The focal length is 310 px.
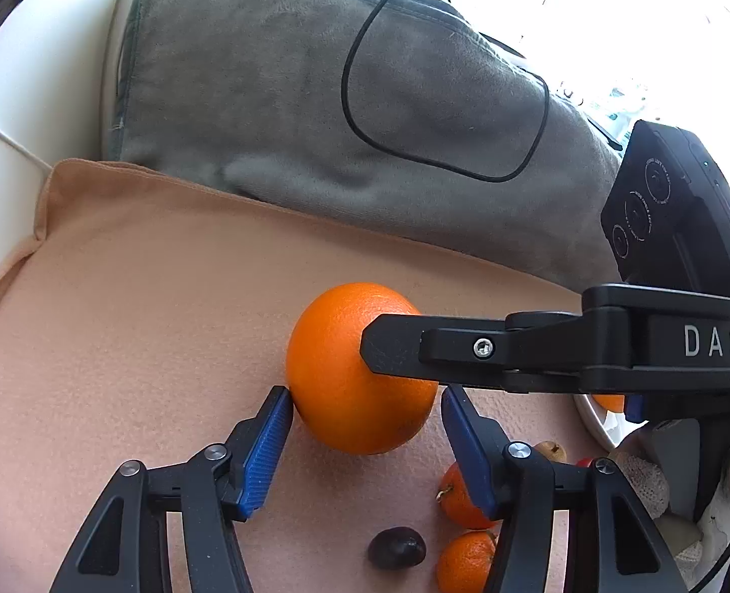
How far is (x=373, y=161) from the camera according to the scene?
0.702 feet

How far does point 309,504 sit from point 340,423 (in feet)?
0.157

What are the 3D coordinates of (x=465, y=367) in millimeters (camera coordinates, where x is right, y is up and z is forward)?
(26, -19, 77)

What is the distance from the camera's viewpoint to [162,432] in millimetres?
104

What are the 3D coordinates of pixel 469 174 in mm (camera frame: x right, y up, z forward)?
(69, 81, 186)

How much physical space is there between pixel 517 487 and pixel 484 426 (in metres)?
0.027

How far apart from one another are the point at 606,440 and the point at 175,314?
0.294 m

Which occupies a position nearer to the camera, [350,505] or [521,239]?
[350,505]

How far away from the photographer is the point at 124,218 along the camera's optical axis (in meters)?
0.167

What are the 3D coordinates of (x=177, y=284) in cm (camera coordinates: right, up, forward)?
(-11.1, 0.8, 16.0)

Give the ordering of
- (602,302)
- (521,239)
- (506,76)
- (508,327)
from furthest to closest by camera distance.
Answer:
(521,239), (506,76), (508,327), (602,302)

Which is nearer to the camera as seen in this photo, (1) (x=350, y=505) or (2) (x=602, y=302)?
(2) (x=602, y=302)

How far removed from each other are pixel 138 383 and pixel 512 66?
1.047 feet

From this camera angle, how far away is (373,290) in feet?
0.402

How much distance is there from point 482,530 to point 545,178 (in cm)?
25.5

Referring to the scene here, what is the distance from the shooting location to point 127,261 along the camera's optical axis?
0.502 feet

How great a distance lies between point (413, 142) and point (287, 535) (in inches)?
9.54

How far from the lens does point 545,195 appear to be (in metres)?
0.221

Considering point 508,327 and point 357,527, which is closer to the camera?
point 508,327

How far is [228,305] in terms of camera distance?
165 millimetres

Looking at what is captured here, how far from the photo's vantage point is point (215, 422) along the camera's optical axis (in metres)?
0.118

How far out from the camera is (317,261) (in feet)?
0.706

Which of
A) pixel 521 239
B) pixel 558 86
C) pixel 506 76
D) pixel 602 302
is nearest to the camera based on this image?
pixel 602 302
